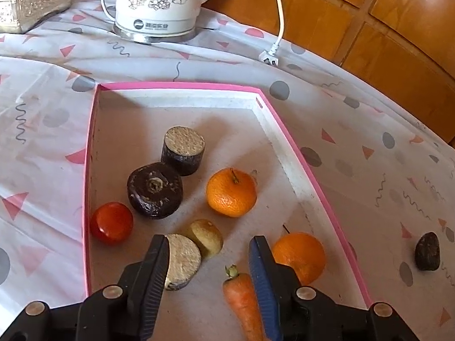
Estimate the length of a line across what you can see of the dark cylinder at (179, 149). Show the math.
Actual size ≈ 3.4 cm
Endpoints: (163, 143), (202, 158)
Size in the image = √((202 − 163)² + (158 − 143)²) = 42 px
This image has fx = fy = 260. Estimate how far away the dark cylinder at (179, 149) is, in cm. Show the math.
Distance = focal length × actual size / size in the image = 260 × 3.4 / 42 = 21.0 cm
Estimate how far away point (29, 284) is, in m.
0.139
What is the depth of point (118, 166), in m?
0.216
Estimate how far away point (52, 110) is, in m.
0.247
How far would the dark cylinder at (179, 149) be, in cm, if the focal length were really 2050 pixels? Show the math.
Distance = focal length × actual size / size in the image = 2050 × 3.4 / 42 = 166.0 cm
